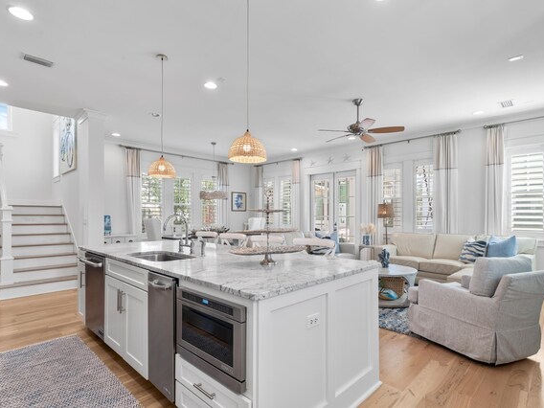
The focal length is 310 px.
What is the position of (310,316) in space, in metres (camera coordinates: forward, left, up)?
(1.74, -0.22, -0.64)

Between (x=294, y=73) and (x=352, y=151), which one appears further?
(x=352, y=151)

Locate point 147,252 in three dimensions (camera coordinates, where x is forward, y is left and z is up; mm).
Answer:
(3012, 1225, -473)

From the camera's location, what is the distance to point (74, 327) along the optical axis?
11.5 feet

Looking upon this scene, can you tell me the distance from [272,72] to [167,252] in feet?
7.68

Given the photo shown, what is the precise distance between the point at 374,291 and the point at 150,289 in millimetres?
1610

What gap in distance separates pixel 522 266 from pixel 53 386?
4.01 meters

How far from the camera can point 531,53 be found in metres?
3.19

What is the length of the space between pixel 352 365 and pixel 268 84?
329 centimetres

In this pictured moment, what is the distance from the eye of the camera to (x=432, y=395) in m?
2.22

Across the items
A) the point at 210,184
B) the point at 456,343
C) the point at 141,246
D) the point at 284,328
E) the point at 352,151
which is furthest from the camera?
the point at 210,184

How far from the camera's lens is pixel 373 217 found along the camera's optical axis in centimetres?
689

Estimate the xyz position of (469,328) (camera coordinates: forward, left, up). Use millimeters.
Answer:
(2697, -1746, -1103)

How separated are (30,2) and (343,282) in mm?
3174

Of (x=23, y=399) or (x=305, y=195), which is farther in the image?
(x=305, y=195)

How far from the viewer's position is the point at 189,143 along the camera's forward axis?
7.31 meters

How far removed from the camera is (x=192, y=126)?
5.97m

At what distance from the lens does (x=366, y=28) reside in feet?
8.98

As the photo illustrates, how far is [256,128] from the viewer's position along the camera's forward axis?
240 inches

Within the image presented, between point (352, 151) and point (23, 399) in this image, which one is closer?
point (23, 399)

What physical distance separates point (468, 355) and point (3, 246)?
20.6 ft

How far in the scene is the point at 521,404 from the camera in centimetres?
210

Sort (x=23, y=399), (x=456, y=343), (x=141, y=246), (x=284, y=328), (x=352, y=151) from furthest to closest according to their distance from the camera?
(x=352, y=151) > (x=141, y=246) > (x=456, y=343) > (x=23, y=399) > (x=284, y=328)
